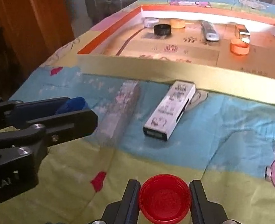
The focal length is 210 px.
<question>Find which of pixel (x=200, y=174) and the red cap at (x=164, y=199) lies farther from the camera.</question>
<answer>pixel (x=200, y=174)</answer>
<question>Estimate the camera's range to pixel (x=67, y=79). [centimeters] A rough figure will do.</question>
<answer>29 centimetres</answer>
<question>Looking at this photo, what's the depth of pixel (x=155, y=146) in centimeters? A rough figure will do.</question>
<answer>19 centimetres</answer>
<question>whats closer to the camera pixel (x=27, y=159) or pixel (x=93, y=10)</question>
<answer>pixel (x=27, y=159)</answer>
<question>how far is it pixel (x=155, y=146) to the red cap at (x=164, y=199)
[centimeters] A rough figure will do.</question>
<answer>8 centimetres</answer>
